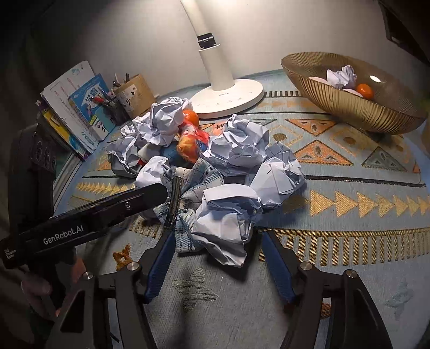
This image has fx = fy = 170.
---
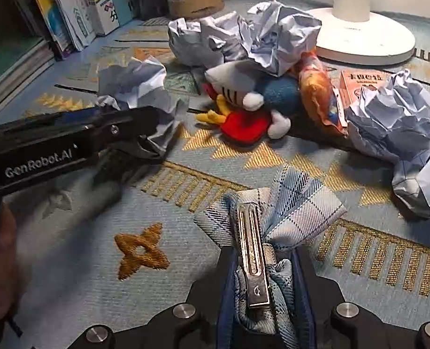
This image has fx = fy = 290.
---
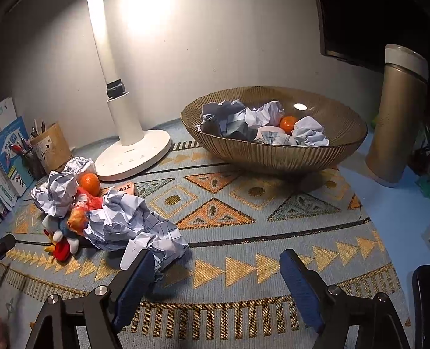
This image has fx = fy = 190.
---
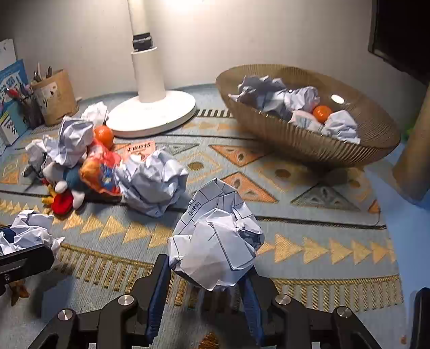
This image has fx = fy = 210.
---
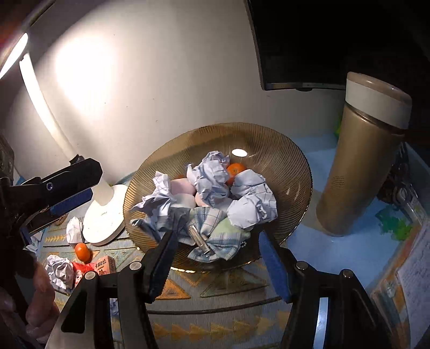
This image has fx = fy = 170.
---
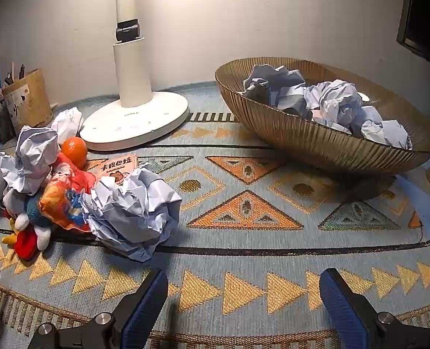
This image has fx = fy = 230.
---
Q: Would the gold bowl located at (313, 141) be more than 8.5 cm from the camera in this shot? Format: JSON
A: {"answer": true}
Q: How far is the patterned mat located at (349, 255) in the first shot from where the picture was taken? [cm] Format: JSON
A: {"answer_cm": 9.9}
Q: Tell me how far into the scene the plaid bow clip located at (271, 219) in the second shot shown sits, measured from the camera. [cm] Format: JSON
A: {"answer_cm": 12.6}
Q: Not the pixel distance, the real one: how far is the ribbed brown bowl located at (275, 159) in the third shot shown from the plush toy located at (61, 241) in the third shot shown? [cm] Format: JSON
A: {"answer_cm": 26.5}
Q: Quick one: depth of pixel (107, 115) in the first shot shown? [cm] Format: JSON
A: {"answer_cm": 44.7}
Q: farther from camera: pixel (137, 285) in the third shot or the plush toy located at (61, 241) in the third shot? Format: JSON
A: {"answer": "plush toy located at (61, 241) in the third shot"}
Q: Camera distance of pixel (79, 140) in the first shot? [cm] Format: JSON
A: {"answer_cm": 37.8}
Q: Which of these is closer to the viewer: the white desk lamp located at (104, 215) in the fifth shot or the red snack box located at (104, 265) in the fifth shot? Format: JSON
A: {"answer": "red snack box"}
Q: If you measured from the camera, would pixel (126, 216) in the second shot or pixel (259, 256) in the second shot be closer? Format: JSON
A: {"answer": "pixel (259, 256) in the second shot"}
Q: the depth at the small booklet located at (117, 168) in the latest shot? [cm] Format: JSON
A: {"answer_cm": 19.3}
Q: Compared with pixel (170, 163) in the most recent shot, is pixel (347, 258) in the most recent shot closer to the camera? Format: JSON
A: {"answer": true}
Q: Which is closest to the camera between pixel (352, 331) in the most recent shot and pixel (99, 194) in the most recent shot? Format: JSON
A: {"answer": "pixel (352, 331) in the most recent shot"}
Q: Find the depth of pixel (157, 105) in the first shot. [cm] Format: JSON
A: {"answer_cm": 16.8}
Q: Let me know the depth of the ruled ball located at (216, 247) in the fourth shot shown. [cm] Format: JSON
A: {"answer_cm": 9.2}
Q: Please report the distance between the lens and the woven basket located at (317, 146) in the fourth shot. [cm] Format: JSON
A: {"answer_cm": 17.8}
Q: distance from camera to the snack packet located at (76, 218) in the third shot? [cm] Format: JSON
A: {"answer_cm": 15.7}
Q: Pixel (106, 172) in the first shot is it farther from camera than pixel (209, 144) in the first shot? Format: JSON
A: {"answer": true}
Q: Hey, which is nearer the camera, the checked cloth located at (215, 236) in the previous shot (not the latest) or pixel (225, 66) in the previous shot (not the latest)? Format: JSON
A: {"answer": "checked cloth located at (215, 236) in the previous shot (not the latest)"}
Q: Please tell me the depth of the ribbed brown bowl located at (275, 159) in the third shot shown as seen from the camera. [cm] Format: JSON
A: {"answer_cm": 16.8}
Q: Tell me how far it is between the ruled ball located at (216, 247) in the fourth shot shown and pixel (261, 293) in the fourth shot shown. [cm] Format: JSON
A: {"answer_cm": 3.0}
